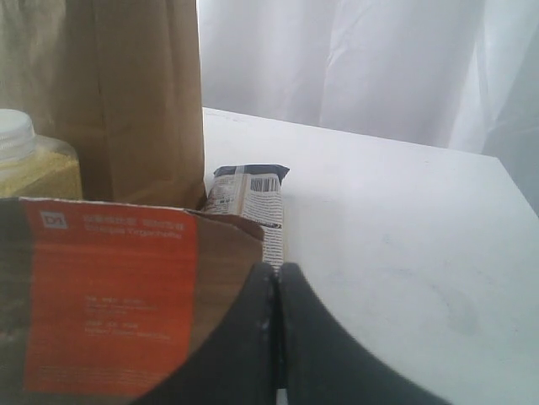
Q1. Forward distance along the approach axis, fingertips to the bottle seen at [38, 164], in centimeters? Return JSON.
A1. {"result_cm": 16.9}

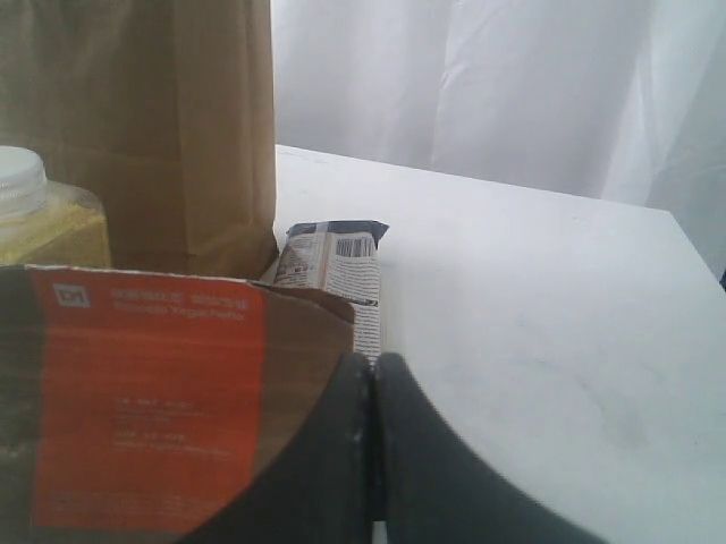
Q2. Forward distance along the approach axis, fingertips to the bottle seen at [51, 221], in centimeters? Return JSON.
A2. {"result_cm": 16.9}

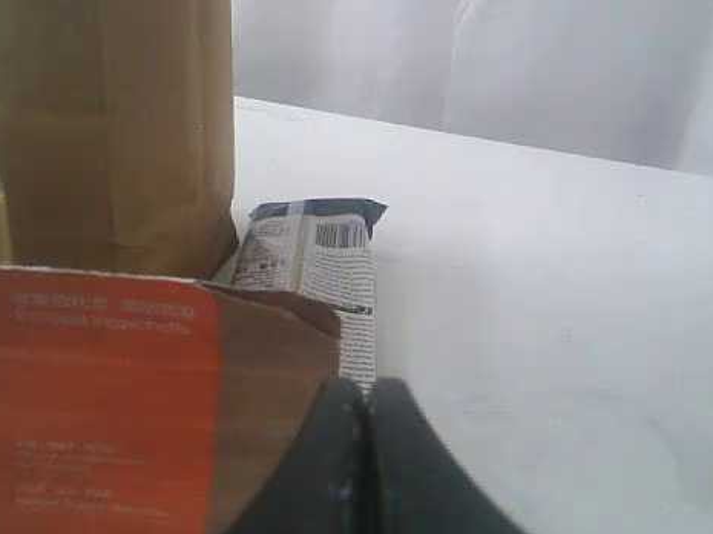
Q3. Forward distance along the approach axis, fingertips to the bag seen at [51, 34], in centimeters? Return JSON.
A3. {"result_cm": 22.0}

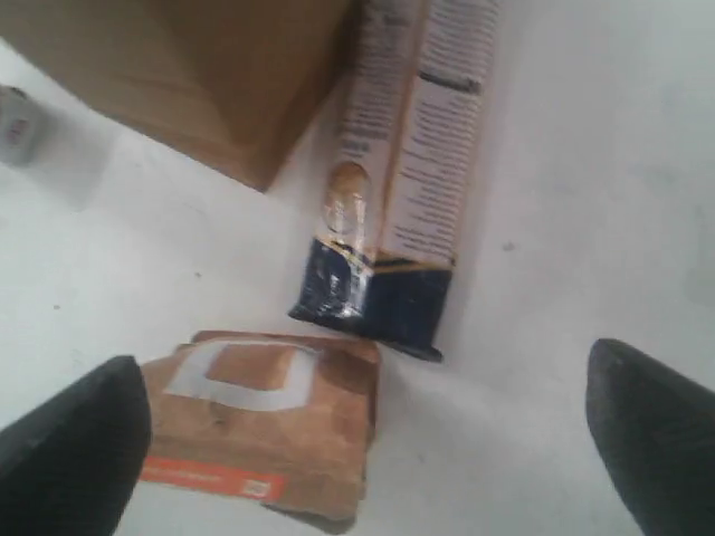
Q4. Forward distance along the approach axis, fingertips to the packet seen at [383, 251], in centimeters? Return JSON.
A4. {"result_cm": 20.7}

